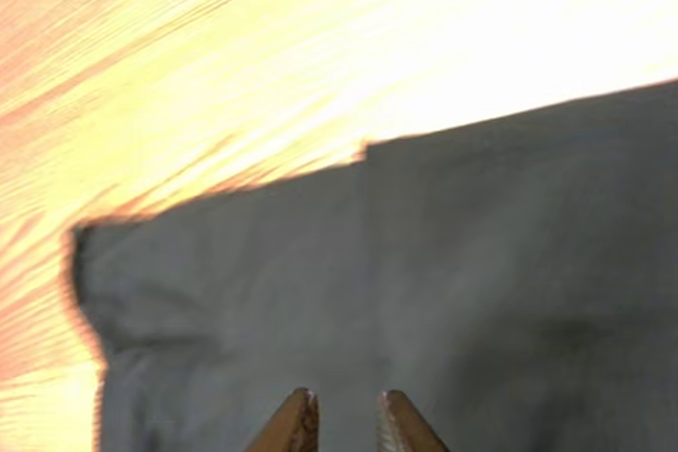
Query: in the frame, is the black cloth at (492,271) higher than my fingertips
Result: Yes.
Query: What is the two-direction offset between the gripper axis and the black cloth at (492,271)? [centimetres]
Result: Move the gripper 6.9 cm to the right and 3.0 cm down.
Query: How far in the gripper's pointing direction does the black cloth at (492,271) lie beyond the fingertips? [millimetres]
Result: 121 mm forward.
